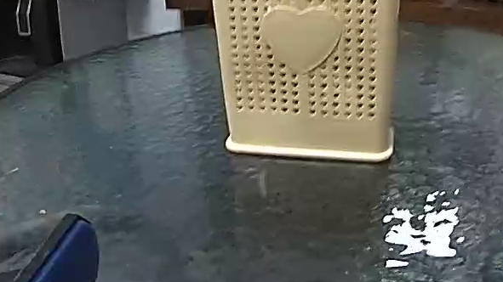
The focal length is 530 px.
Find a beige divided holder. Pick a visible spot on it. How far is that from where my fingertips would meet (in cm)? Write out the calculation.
Where the fingertips would meet: at (309, 209), depth ~ 12.9 cm
Beige divided holder: at (304, 28), depth ~ 37.3 cm
Ahead = object depth - fingertip depth = 37.3 - 12.9 = 24.4 cm
Right of the fingertips ~ -0.2 cm
Down from the fingertips ~ -6.3 cm
Total distance = sqrt(ahead**2 + right**2 + down**2) = sqrt(24.4**2 + (-0.2)**2 + (-6.3)**2) = 25.2 cm
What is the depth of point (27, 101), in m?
0.527
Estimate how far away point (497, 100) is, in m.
0.515
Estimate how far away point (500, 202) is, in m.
0.337
